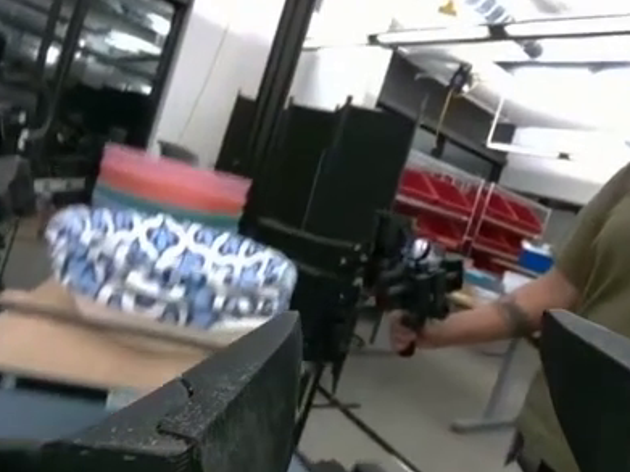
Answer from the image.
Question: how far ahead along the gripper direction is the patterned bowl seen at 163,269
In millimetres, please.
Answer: Looks like 207mm.

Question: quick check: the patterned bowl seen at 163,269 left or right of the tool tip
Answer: Left, no doubt.

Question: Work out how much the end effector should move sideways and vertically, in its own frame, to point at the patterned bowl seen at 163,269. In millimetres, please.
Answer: Shift 144mm left and 72mm down.

